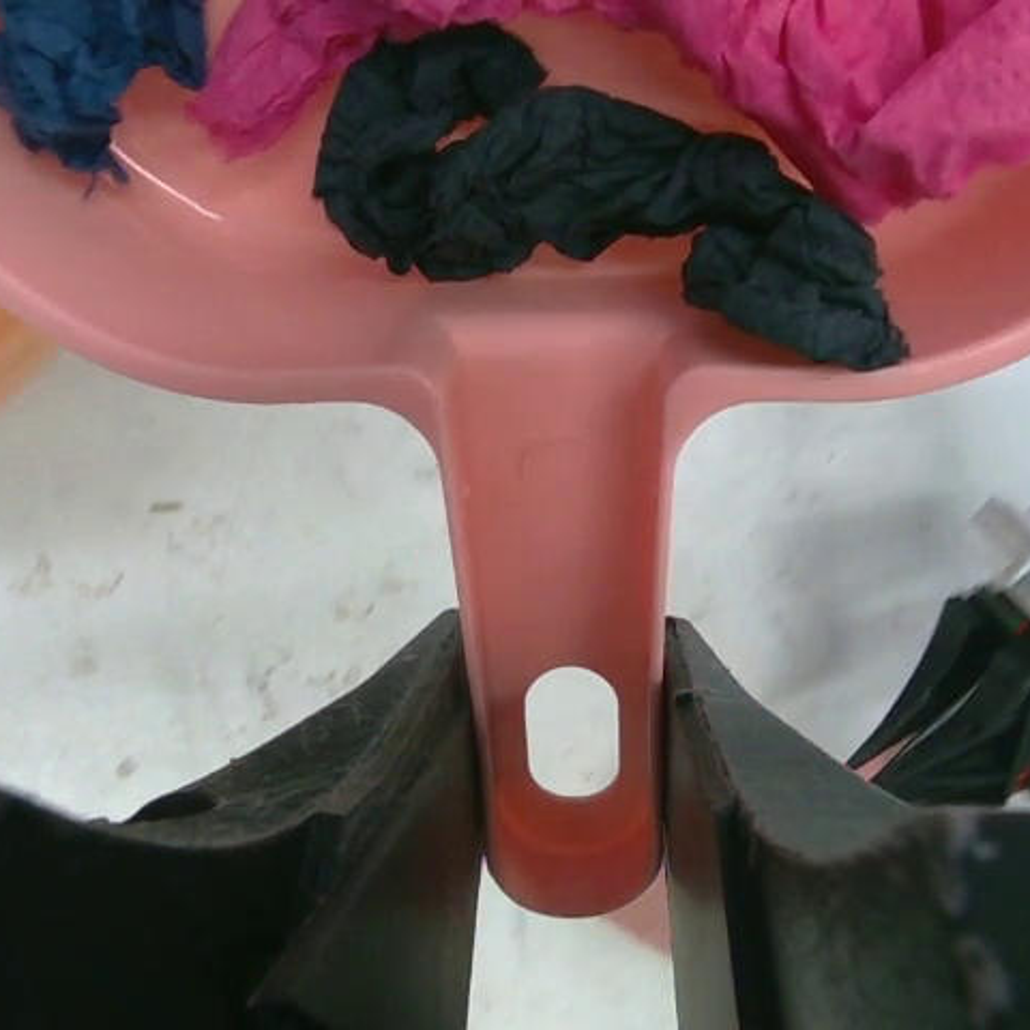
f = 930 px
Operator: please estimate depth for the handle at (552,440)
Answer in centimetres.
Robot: Close to 10.3cm.
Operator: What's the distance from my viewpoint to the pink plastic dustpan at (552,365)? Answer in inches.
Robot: Looks like 3.9in.
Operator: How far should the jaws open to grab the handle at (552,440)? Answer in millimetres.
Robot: My estimate is 24mm.
